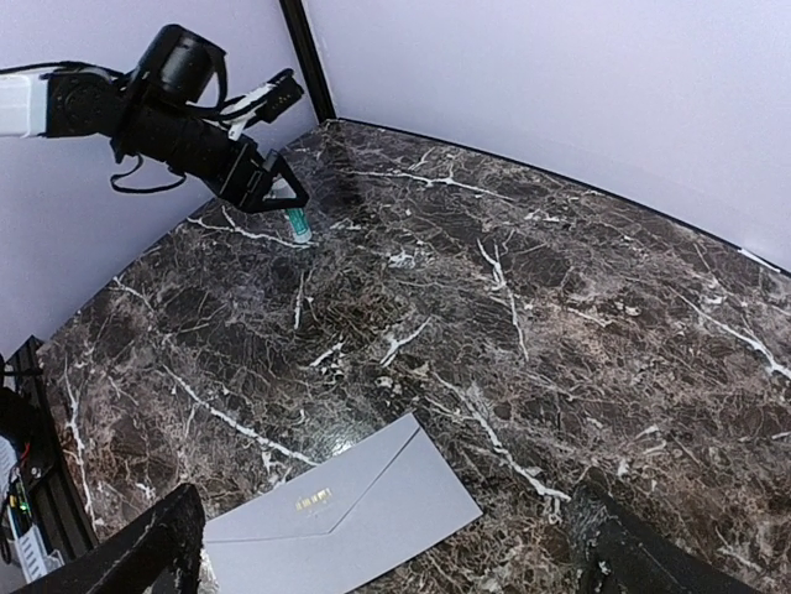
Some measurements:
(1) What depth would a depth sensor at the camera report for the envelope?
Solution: 307 mm
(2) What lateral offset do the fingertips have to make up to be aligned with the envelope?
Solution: 15 mm left
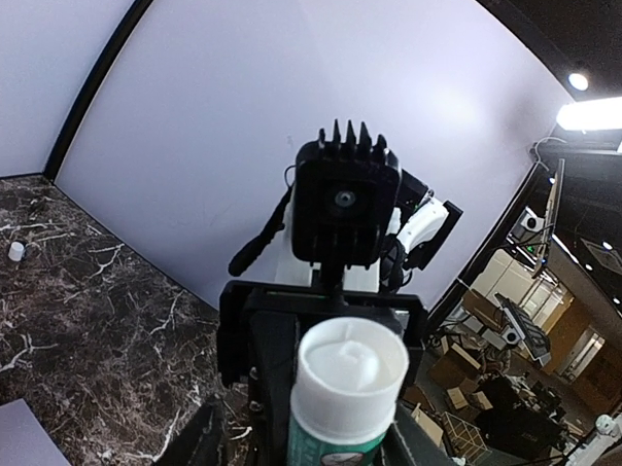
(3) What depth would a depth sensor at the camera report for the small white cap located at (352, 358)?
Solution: 63 mm
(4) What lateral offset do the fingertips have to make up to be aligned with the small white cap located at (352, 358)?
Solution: 9 mm right
